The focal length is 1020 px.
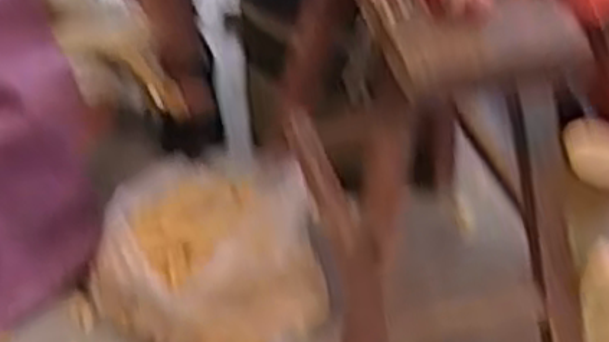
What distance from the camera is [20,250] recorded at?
3.706 feet

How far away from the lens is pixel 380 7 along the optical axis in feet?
2.647

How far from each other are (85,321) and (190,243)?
0.152 m

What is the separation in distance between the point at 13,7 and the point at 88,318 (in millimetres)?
412

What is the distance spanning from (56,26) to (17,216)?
254mm

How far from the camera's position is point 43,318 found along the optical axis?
43.96 inches

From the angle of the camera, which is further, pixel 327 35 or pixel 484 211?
pixel 484 211

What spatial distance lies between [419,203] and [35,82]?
0.482 m

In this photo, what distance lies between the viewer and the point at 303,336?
106.5 cm

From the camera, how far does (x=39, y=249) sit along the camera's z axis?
3.723 ft

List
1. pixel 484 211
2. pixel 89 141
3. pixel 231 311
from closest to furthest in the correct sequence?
1. pixel 231 311
2. pixel 89 141
3. pixel 484 211

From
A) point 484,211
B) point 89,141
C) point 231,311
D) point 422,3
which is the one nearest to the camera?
point 422,3

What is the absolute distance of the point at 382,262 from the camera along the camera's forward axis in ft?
2.930

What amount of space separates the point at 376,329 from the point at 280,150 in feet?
0.976

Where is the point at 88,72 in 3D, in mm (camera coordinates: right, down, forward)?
(-258, -118, 1214)

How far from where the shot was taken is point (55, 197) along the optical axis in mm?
1151

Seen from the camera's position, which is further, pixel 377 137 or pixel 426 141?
pixel 426 141

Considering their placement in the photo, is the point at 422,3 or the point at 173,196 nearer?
the point at 422,3

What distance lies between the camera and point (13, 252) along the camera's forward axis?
1.128 meters

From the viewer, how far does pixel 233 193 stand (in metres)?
1.162

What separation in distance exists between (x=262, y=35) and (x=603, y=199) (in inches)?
18.01

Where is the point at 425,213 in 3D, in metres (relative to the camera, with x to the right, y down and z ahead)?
(0.147, 0.052, 1.238)

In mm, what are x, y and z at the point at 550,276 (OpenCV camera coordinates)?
(226, 97, 934)
